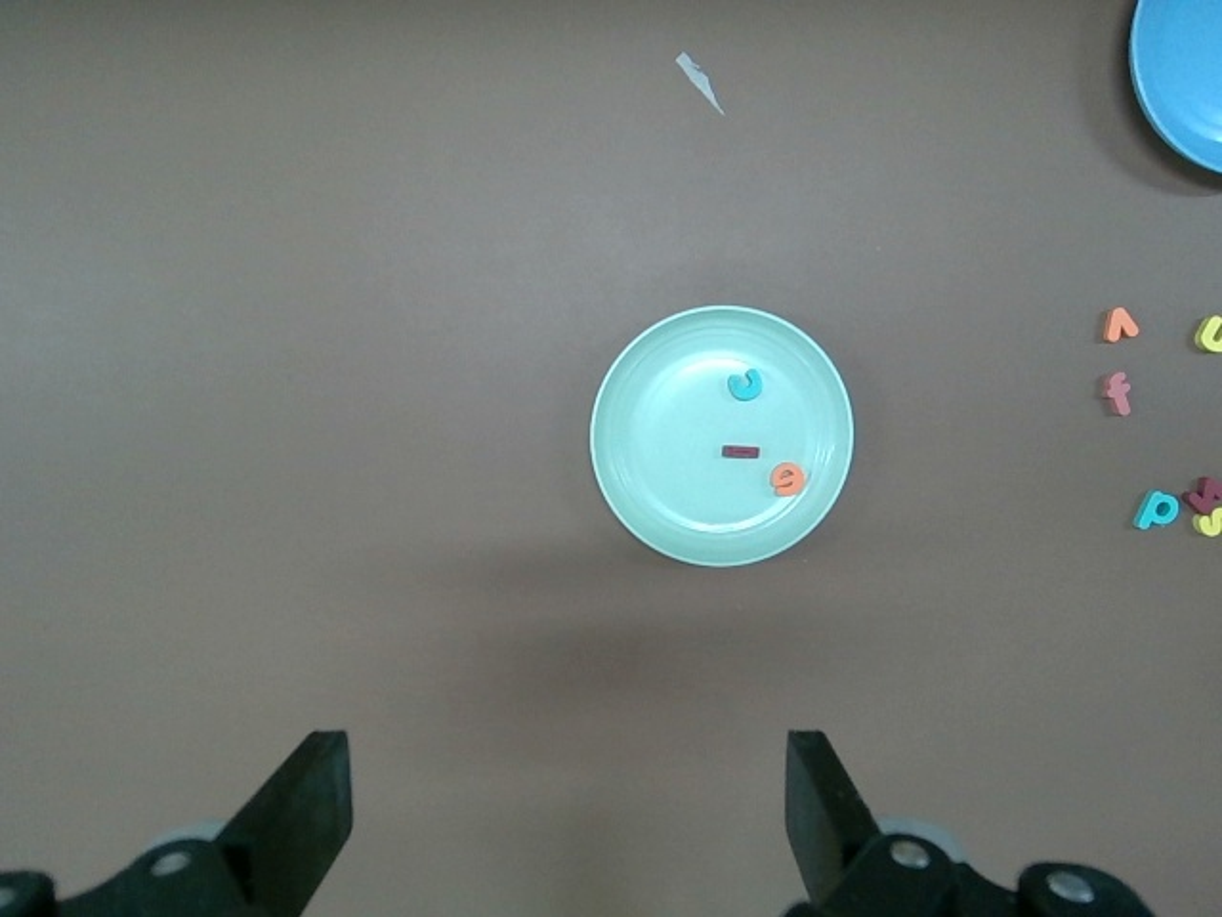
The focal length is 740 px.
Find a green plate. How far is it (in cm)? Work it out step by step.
Pixel: (707, 507)
Endpoints: (590, 435), (852, 435)
Span in the image = 852 - 590 = 262 px
Actual span ≈ 19.7 cm
Depth = focal length × actual span / span in the image = 740 × 19.7 / 262 = 55.6 cm
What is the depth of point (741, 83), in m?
0.55
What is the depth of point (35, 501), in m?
0.61
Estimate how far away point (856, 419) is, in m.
0.58
